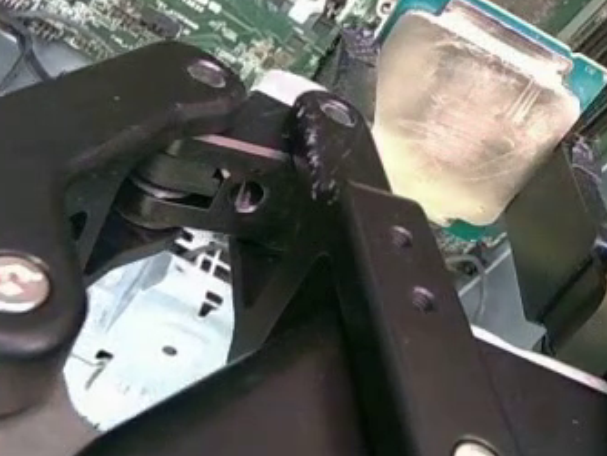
Q1. How far back from the lens is pixel (164, 133)?
A1. 9.5 centimeters.

Q2. Compared with pixel (273, 53), is the cpu near (471, 122) closer to the camera?
A2. Yes.

Q3. Verify: pixel (35, 89) has smaller depth from the camera than pixel (248, 309).
A3. Yes.

Q4. Estimate depth: pixel (77, 57).
A4. 32.9 centimeters.

Q5. I want to know how far pixel (587, 280) is from the camera.
A5. 12.0 centimeters.

Q6. How far does pixel (349, 120) lie from the point of view of this shot?
A6. 11.3 centimeters.

